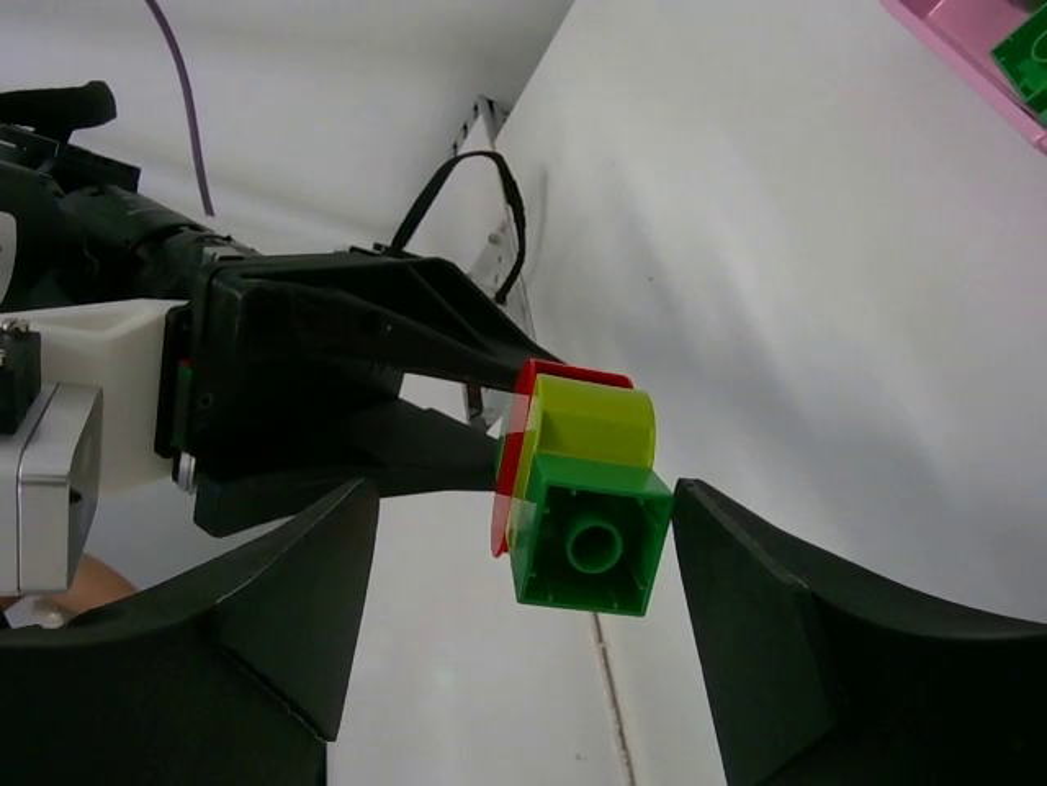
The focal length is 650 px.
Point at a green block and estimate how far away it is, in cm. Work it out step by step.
Location: (586, 544)
Opposite edges: (579, 609), (600, 462)
Size in the image = √((600 − 579)² + (609 − 462)²) = 148 px
Real size ≈ 3.5 cm
Depth = focal length × real size ÷ size in the image = 650 × 3.5 ÷ 148 = 15.4 cm
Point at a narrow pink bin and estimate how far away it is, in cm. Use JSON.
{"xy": [961, 31], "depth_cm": 29.0}
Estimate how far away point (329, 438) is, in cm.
22.7
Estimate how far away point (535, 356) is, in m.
0.24
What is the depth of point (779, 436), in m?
0.34
